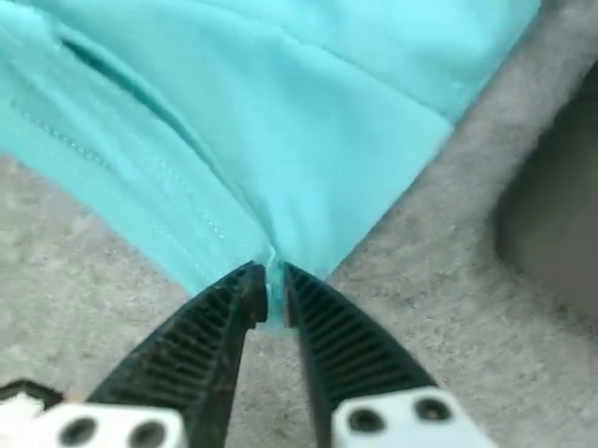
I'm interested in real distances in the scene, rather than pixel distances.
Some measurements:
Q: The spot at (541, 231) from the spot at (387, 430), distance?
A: 3.5 inches
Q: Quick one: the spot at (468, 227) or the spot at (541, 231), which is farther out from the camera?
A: The spot at (468, 227)
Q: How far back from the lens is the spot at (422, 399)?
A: 3.1 inches
